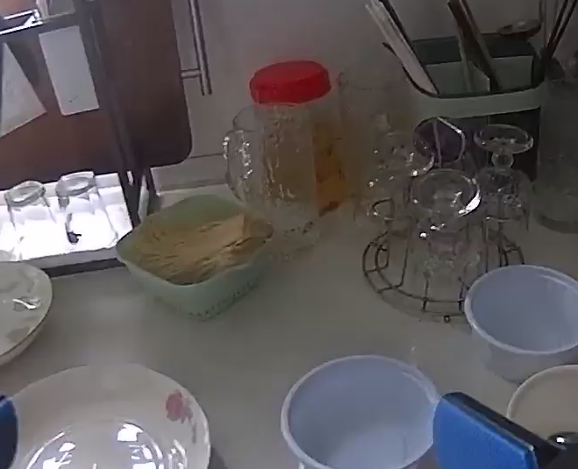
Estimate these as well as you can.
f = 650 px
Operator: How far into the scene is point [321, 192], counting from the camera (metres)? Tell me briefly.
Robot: It's 0.774 metres away.
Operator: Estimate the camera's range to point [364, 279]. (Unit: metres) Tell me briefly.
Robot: Depth: 0.674 metres.
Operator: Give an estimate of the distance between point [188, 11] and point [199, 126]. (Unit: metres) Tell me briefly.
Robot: It's about 0.148 metres.
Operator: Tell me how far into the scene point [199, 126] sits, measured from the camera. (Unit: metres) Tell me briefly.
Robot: That's 0.794 metres.
